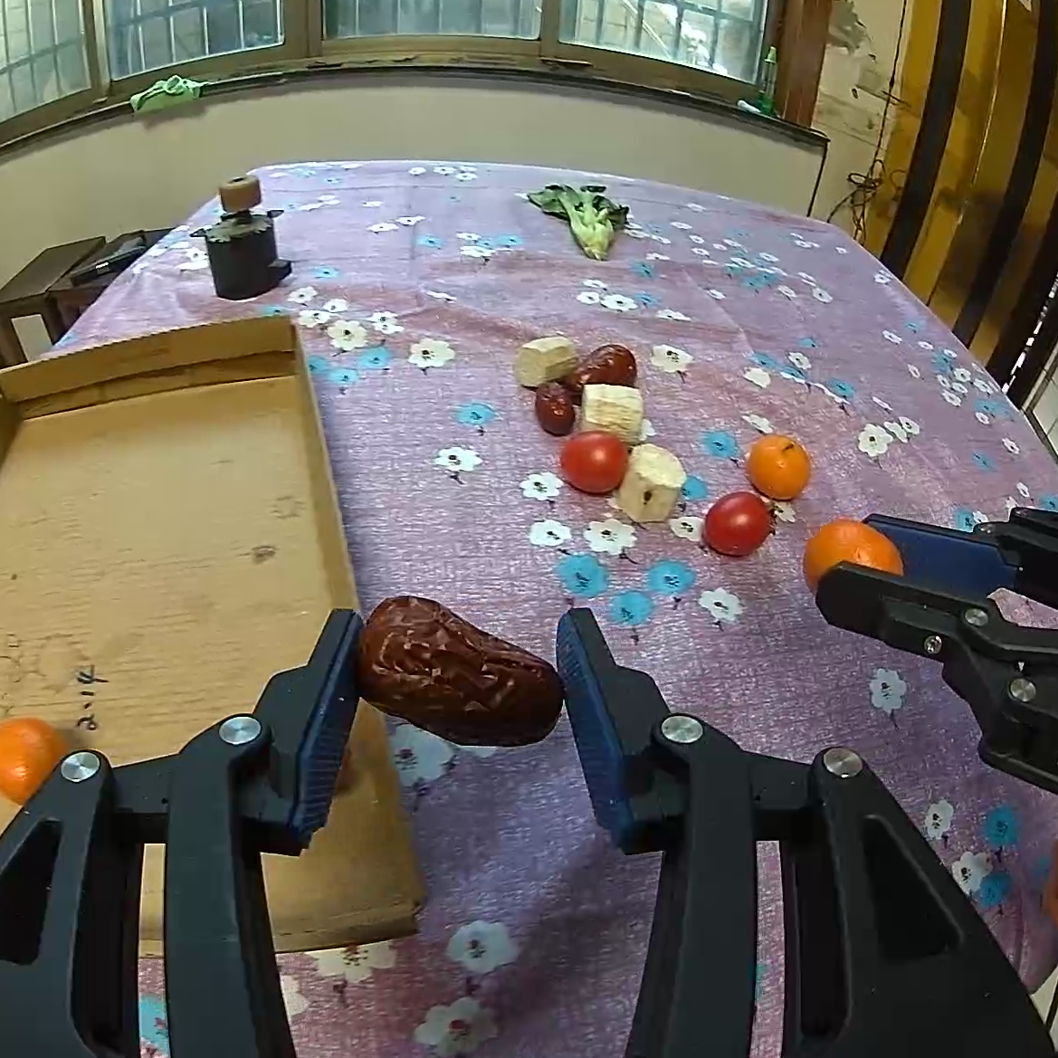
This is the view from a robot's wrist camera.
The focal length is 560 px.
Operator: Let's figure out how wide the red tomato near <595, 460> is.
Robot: ~0.032 meters
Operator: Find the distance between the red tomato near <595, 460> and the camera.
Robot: ~0.257 meters
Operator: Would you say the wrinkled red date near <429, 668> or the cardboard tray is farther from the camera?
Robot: The cardboard tray
